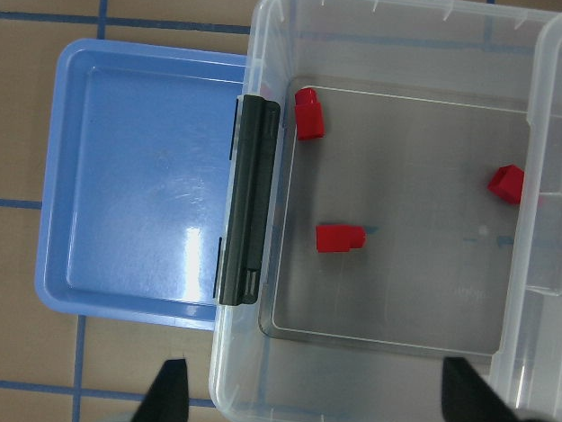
quick q: the spot at x=203, y=111 farther from cam than the spot at x=544, y=342? yep
quick q: the spot at x=411, y=406 farther from cam than the spot at x=529, y=23? yep
What distance is the spot at x=70, y=411 from the camera at? around 54.6cm
Guess how far the spot at x=78, y=150 is from the lens. around 53.5cm
Estimate how far from the lens the spot at x=366, y=378 is. around 52.1cm
How far is the spot at x=544, y=342 from the spot at x=366, y=378? around 22.4cm
